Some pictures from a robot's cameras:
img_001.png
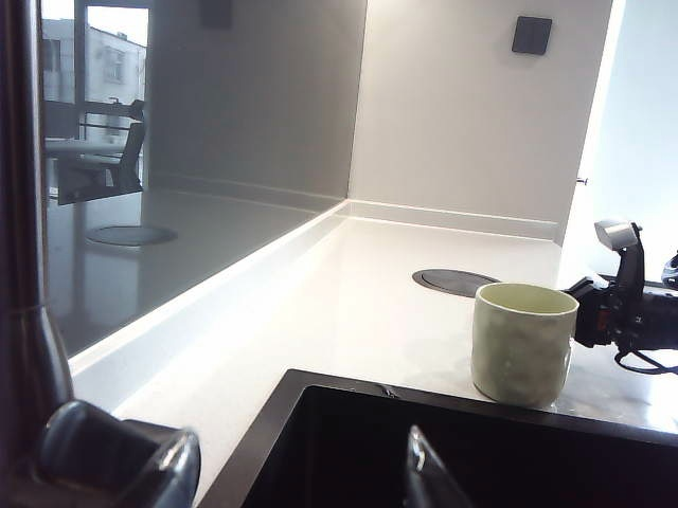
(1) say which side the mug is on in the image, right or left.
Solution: right
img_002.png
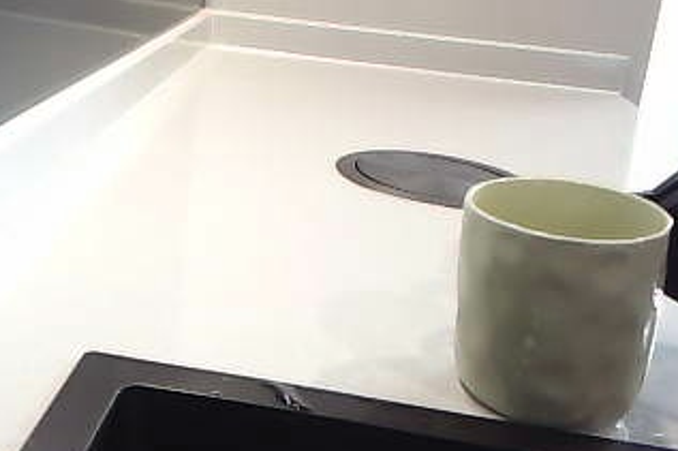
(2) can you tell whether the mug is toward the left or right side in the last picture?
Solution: right
